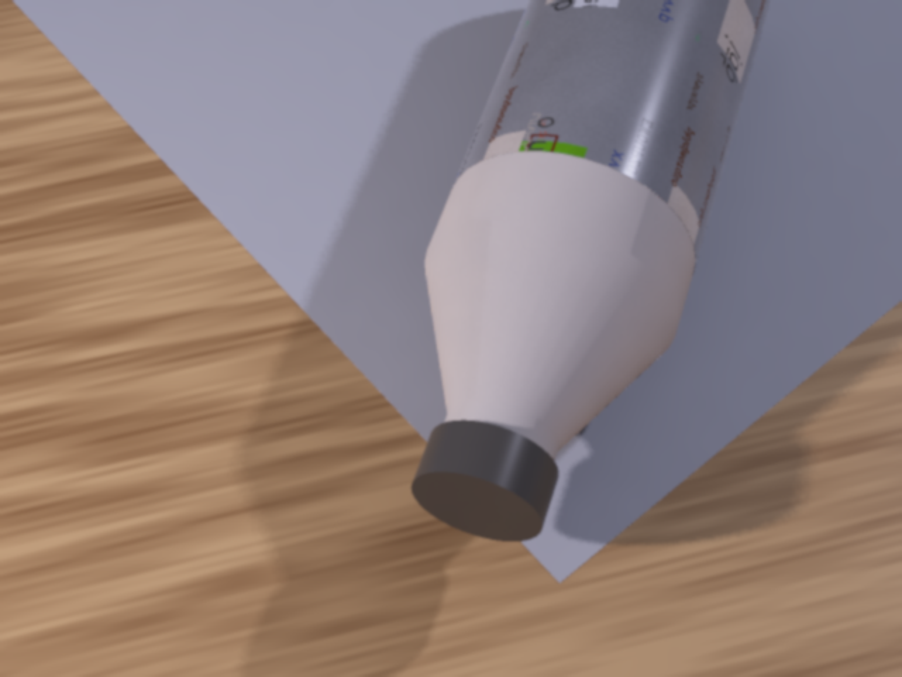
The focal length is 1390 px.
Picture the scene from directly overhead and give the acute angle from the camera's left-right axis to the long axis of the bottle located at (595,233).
roughly 72 deg
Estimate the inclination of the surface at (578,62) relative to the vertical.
roughly 76 deg
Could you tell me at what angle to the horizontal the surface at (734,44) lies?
roughly 56 deg
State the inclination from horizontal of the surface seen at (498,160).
roughly 37 deg
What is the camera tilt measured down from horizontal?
roughly 58 deg
